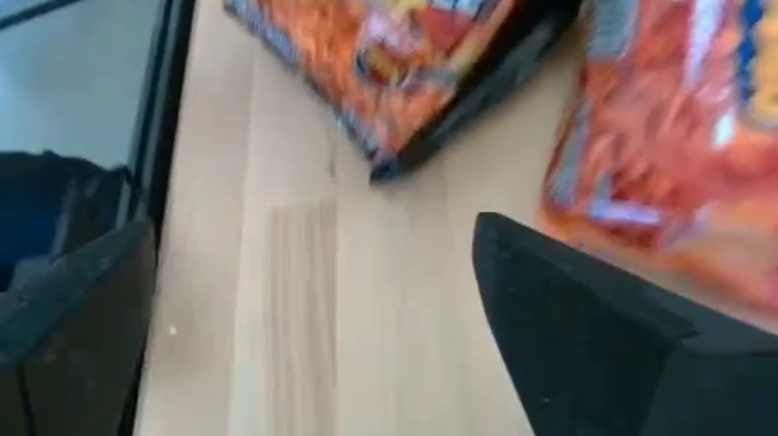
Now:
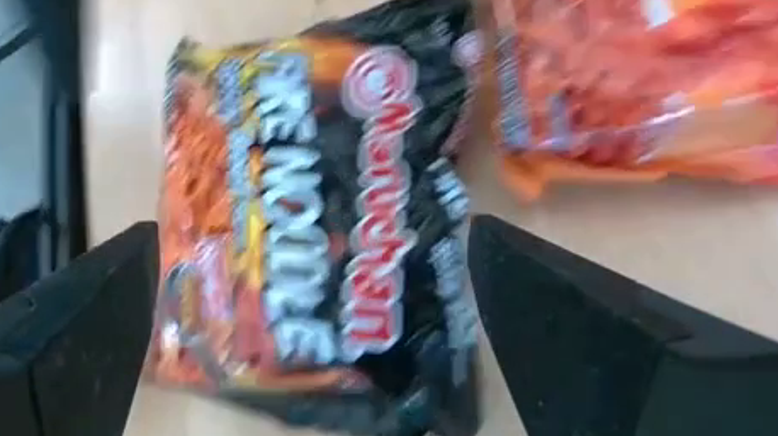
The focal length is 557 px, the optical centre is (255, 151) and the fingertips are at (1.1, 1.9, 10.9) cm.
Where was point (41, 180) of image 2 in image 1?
[132, 140]
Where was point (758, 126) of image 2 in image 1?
[770, 256]
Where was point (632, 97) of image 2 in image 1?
[672, 197]
